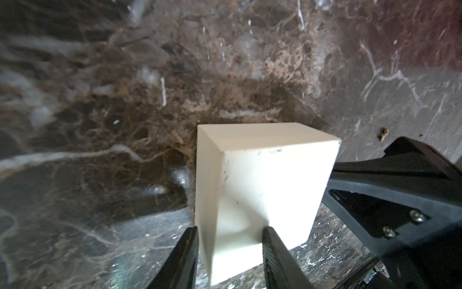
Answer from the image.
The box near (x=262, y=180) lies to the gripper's right.
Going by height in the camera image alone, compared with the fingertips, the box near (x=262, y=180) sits higher.
